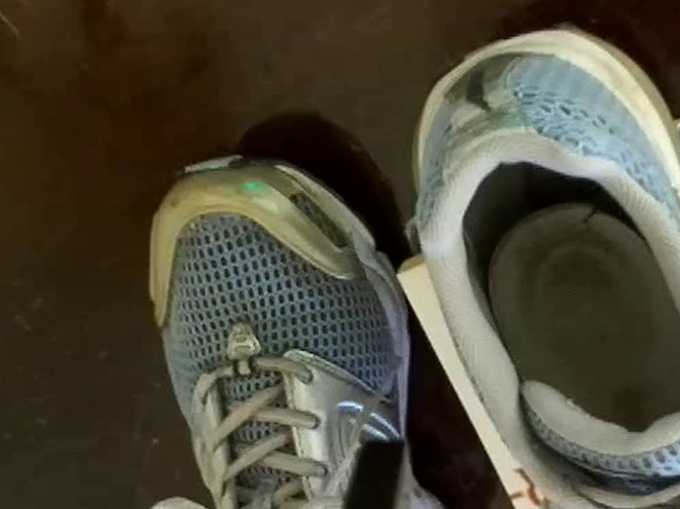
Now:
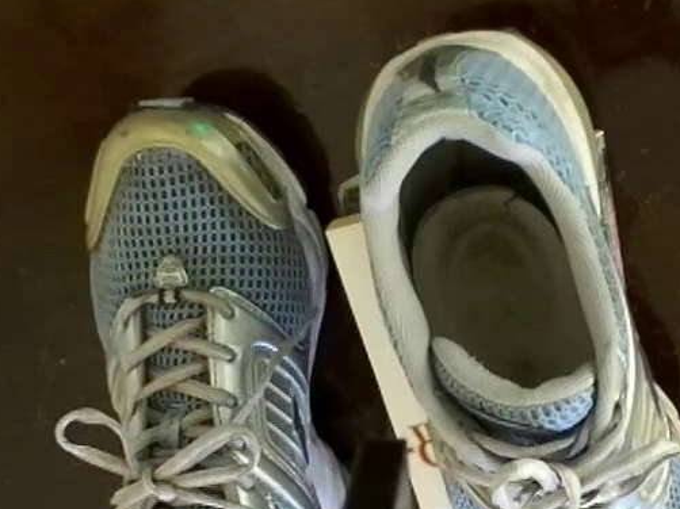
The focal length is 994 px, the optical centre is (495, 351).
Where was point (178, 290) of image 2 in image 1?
[251, 359]
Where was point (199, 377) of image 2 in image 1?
[285, 448]
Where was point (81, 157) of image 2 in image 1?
[140, 232]
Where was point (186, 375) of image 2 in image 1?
[271, 448]
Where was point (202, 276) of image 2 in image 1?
[274, 341]
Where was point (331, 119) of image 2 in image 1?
[389, 153]
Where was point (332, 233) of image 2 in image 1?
[404, 276]
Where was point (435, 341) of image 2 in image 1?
[525, 388]
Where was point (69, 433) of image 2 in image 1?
out of view
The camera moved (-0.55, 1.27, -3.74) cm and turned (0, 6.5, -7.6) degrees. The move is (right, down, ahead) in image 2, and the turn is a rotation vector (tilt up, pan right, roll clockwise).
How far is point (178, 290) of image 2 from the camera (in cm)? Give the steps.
Match in image 1: (251, 359)
Lens distortion: small
With the camera's turn undone = (251, 359) rotated by (0, -6.5, 7.6) degrees = (129, 318)
Parallax in x = 129 - 178 = -49 px
Pixels from centre = 129 - 495 = -366 px
Depth = (focal length × move right - pixels from centre × move ahead) / parallax = (994 × (-0.55) - (-366) × (-3.74)) / (-49) = (-546.7 - 1368.84) / (-49) = -1915.54 / (-49) = 39.1 cm
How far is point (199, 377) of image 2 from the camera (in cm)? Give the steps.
Match in image 1: (285, 448)
Lens distortion: small
With the camera's turn undone = (285, 448) rotated by (0, -6.5, 7.6) degrees = (153, 414)
Parallax in x = 153 - 199 = -46 px
Pixels from centre = 153 - 495 = -342 px
Depth = (focal length × move right - pixels from centre × move ahead) / parallax = (994 × (-0.55) - (-342) × (-3.74)) / (-46) = (-546.7 - 1279.08) / (-46) = -1825.78 / (-46) = 39.7 cm
